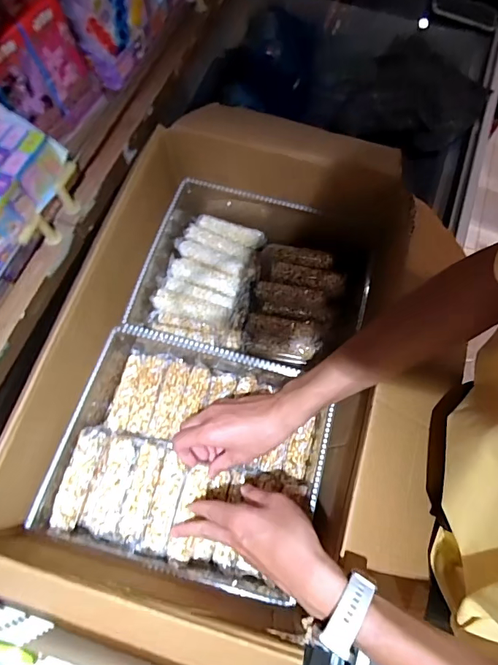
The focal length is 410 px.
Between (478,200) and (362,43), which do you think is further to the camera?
(478,200)

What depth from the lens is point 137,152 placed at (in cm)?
56.6

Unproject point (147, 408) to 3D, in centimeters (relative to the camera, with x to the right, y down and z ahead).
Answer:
(-13.1, 10.0, 55.0)

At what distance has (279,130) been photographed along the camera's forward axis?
59.8 centimetres

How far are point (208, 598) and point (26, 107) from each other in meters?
0.56

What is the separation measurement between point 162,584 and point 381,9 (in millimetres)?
1440

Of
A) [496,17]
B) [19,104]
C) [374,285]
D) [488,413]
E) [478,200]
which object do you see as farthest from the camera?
[478,200]

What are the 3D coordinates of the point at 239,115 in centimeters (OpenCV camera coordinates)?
(-1.2, -33.7, 63.9)

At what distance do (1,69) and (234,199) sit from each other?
0.32 metres

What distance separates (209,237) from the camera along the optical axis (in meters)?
0.64

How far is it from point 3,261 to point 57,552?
29.7 centimetres

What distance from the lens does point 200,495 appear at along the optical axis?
0.48 m

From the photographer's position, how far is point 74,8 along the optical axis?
493mm

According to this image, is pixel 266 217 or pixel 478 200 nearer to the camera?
pixel 266 217

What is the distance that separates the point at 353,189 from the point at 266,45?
876mm

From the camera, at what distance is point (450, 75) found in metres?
0.92

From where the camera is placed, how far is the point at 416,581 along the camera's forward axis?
430 millimetres

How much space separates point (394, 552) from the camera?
0.41 metres

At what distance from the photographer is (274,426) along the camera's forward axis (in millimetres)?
421

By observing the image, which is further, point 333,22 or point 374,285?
point 333,22

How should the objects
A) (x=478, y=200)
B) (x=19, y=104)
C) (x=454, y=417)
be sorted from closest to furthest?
(x=454, y=417) < (x=19, y=104) < (x=478, y=200)

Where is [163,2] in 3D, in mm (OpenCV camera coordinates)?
(-122, -481, 607)

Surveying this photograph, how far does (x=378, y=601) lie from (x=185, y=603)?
17.3 cm
